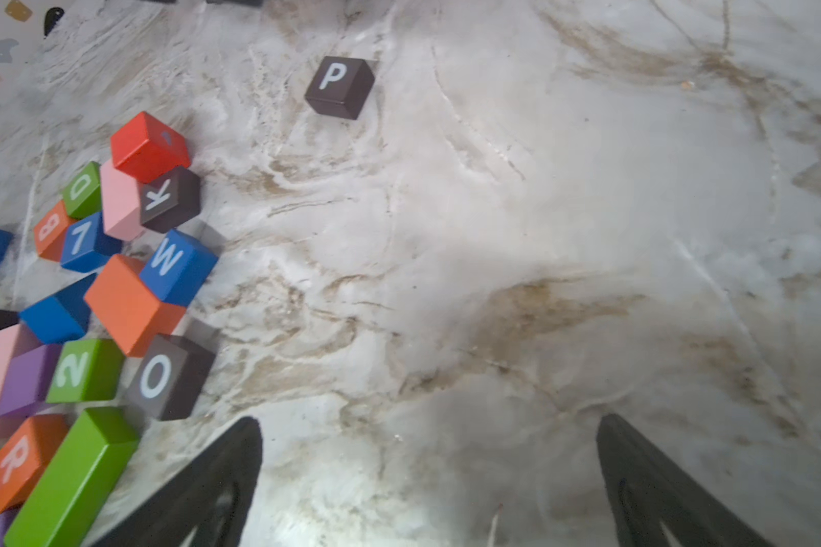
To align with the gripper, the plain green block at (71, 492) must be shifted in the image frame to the right.
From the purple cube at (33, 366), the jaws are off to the right as seen in the photo.
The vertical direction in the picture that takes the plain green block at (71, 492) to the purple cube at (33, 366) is up.
